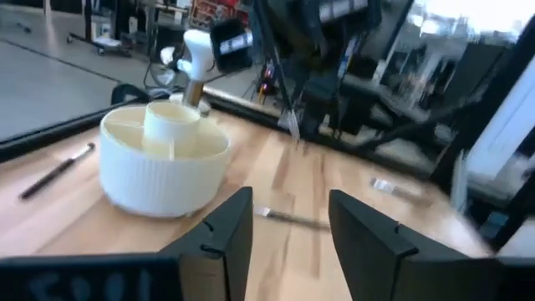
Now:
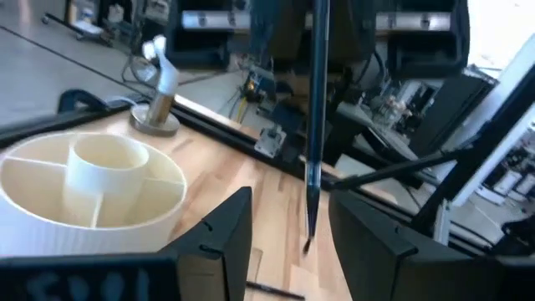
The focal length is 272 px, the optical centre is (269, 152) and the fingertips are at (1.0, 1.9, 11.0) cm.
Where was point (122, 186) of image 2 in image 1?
[184, 135]
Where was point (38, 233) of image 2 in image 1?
[134, 163]
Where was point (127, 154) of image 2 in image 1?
[185, 113]
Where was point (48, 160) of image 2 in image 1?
[130, 120]
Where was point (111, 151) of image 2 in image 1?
[173, 112]
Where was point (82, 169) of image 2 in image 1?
[155, 123]
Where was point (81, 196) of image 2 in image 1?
[156, 142]
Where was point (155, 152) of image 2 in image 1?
[202, 117]
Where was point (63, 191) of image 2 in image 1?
[142, 142]
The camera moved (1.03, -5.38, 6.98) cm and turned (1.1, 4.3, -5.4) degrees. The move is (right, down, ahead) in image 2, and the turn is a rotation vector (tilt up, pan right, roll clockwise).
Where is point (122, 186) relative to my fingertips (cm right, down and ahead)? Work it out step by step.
Match in image 1: (184, 135)
Lens distortion: small
Without the rotation = (184, 135) rotated by (-1.1, -4.3, 5.4) degrees = (163, 131)
Disparity in y = 131 − 186 = -55 px
Pixels from centre = 131 − 152 = -21 px
Depth = (focal length × move down − pixels from centre × move ahead) / disparity = (272 × (-5.38) − (-21) × 6.98) / (-55) = (-1463.36 − (-146.58)) / (-55) = -1316.78 / (-55) = 23.9 cm
Right of the camera = (x − centre x) × depth / focal length = (122 − 269) × 23.9 / 272 = -12.9 cm
Down from the camera = (y − centre y) × depth / focal length = (186 − 152) × 23.9 / 272 = 3.0 cm
Offset = (right, down, depth) − fingertips = (-12.9, 3.0, 23.9) − (1.0, 1.9, 11.0) = (-13.9, 1.1, 12.9) cm
Between the fingers? no
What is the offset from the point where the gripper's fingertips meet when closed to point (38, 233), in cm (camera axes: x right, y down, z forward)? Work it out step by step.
Match in image 1: (134, 163)
Lens distortion: small
Without the rotation = (134, 163) rotated by (-1.1, -4.3, 5.4) degrees = (107, 155)
Disparity in y = 155 − 233 = -78 px
Pixels from centre = 155 − 152 = 3 px
Depth = (focal length × move down − pixels from centre × move ahead) / disparity = (272 × (-5.38) − 3 × 6.98) / (-78) = (-1463.36 − 20.94) / (-78) = -1484.3 / (-78) = 19.0 cm
Right of the camera ≈ -16.4 cm
Down from the camera ≈ 5.7 cm
Offset = (right, down, depth) − fingertips = (-16.4, 5.7, 19.0) − (1.0, 1.9, 11.0) = (-17.4, 3.8, 8.0) cm
Between the fingers? no
